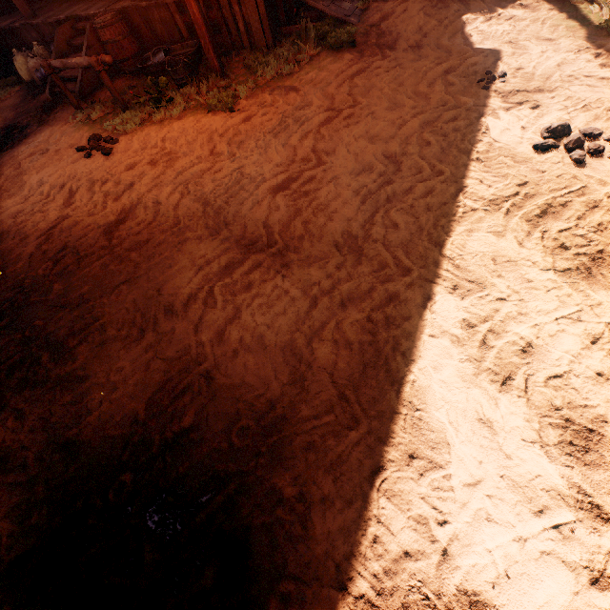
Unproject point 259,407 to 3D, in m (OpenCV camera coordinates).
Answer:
(-0.35, 0.79, 2.36)

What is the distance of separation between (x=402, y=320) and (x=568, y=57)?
452cm

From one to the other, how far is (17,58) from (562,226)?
12.6m

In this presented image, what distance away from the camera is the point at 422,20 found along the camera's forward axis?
202 inches

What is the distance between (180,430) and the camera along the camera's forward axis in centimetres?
239

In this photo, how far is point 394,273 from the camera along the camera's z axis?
9.12 feet

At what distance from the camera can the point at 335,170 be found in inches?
147

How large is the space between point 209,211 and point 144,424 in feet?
8.23

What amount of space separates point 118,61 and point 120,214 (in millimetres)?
5207

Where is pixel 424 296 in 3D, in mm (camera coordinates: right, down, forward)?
(1019, -69, 2598)

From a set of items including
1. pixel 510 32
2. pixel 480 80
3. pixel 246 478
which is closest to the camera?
pixel 246 478

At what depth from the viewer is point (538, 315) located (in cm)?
231

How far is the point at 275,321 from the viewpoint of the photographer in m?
2.76

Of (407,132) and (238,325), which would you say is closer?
(238,325)

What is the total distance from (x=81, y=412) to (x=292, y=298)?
209 centimetres

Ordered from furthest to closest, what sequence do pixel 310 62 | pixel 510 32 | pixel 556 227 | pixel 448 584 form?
1. pixel 310 62
2. pixel 510 32
3. pixel 556 227
4. pixel 448 584

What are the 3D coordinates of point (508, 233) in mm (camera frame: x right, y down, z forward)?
(1843, -652, 2762)

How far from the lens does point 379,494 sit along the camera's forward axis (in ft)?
6.31

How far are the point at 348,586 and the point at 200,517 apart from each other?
101cm

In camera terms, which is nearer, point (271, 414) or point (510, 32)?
point (271, 414)

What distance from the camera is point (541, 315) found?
7.54 ft

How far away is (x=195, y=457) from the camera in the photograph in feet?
7.43

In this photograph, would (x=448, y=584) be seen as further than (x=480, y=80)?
No
